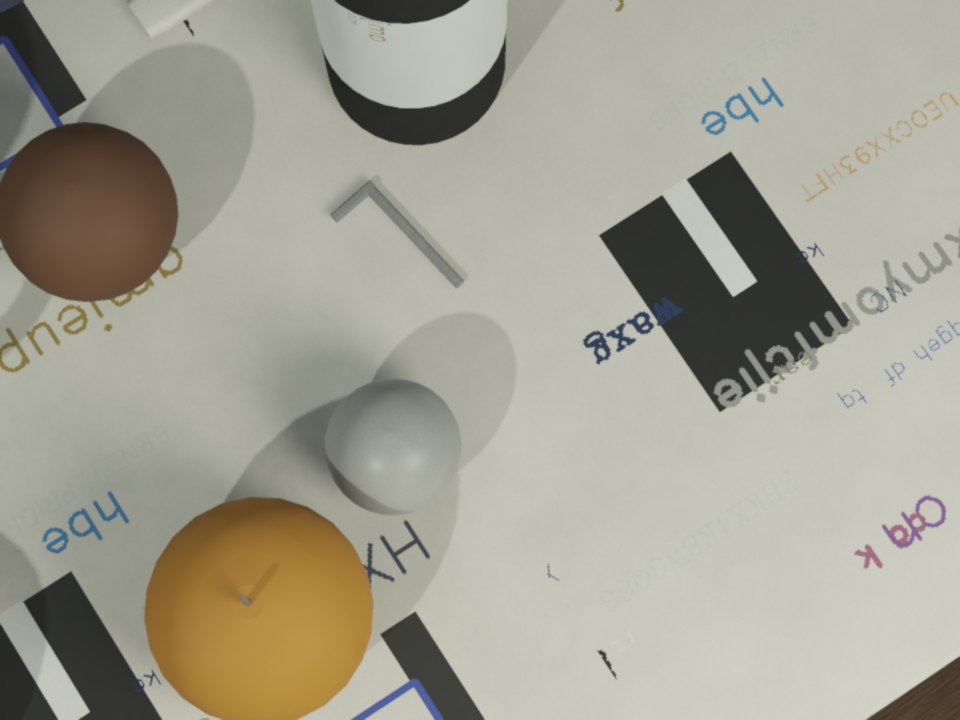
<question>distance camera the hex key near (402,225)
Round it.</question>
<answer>Around 70 centimetres</answer>
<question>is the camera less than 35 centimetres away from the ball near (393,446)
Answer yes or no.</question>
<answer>No</answer>
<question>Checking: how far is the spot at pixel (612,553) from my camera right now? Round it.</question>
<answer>Around 68 centimetres</answer>
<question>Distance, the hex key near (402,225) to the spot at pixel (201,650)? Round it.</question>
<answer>Around 16 centimetres</answer>
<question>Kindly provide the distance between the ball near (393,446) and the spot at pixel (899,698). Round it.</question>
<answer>Around 81 centimetres</answer>
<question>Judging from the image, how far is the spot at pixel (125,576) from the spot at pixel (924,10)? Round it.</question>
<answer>Around 32 centimetres</answer>
